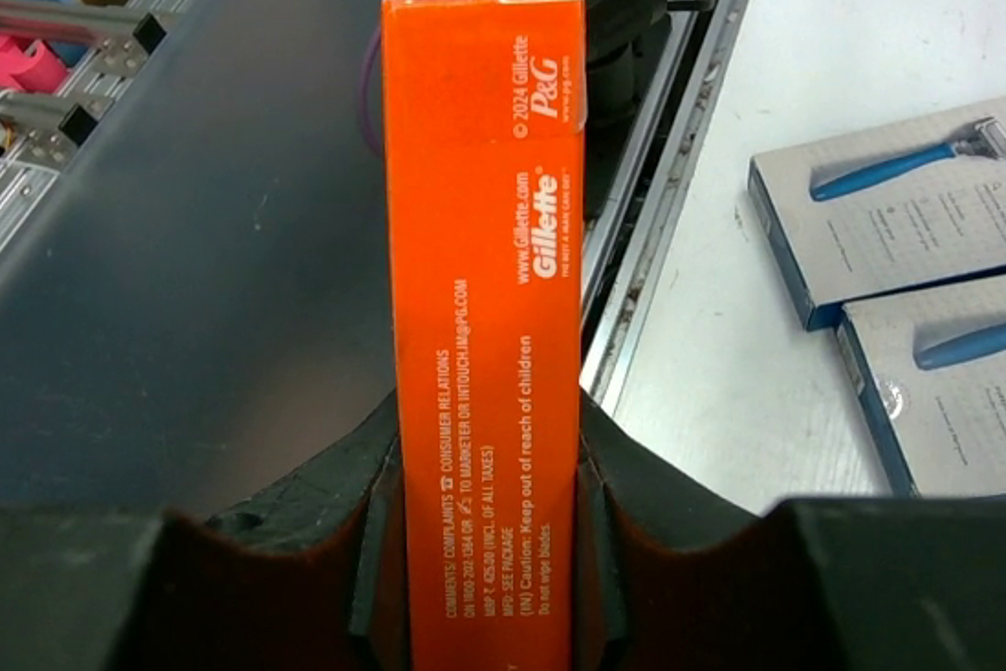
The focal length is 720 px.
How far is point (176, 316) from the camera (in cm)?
54.2
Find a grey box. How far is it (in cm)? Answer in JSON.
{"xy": [968, 217], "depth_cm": 40.1}
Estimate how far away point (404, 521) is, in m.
0.096
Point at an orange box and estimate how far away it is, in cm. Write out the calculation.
Position in the image: (484, 52)
Opposite edges: (394, 294), (579, 291)
Span in pixels = √((579 − 394)² + (294 − 291)²) = 185 px
Physical span ≈ 2.3 cm
Depth = focal length × physical span ÷ span in pixels = 720 × 2.3 ÷ 185 = 9.0 cm
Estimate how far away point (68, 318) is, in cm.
56.7
